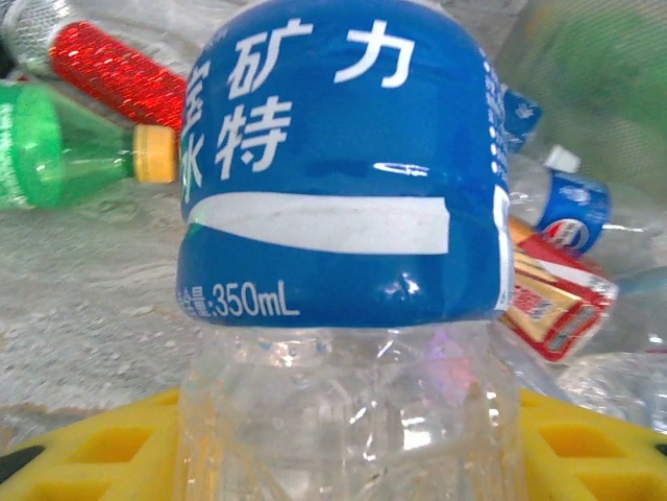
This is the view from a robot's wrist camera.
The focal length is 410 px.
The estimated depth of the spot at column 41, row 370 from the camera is 18.1 centimeters.
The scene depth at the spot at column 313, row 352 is 6.6 centimeters.
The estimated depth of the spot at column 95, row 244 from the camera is 21.8 centimeters.
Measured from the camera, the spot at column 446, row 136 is 6.8 centimeters away.
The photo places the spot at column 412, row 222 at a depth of 6.5 centimeters.
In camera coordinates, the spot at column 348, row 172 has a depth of 6.5 centimeters.
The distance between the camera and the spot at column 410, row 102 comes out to 6.6 centimeters.
